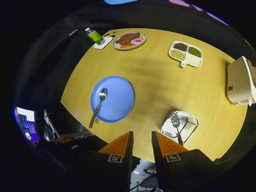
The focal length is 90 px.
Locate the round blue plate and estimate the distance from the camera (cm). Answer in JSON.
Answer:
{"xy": [115, 99], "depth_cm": 36.0}

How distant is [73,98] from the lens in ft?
1.564

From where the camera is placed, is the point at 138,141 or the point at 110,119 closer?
the point at 138,141

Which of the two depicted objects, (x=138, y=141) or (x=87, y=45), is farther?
(x=87, y=45)

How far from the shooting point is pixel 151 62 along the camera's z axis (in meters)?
0.352

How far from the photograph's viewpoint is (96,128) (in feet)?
1.241

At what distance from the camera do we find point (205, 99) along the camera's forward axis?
9.23 inches

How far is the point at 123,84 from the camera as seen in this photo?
35.4cm

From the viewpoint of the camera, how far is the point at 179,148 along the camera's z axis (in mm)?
72

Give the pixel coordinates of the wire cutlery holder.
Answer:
[180, 126]

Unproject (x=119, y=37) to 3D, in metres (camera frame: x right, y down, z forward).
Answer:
(-0.079, -0.439, 0.450)

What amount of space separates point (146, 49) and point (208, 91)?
366 mm

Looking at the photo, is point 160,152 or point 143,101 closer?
point 160,152

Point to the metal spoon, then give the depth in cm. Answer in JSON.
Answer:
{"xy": [98, 105], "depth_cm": 37.1}

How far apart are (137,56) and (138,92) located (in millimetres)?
209

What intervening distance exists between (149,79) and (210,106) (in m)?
0.281

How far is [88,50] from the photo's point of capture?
55.7 centimetres

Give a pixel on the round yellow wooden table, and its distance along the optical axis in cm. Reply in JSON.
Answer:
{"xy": [156, 80], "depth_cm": 32.4}

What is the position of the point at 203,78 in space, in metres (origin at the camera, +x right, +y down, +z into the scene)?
(0.304, -0.091, 0.251)

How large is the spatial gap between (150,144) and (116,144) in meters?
0.243

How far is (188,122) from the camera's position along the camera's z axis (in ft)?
0.751
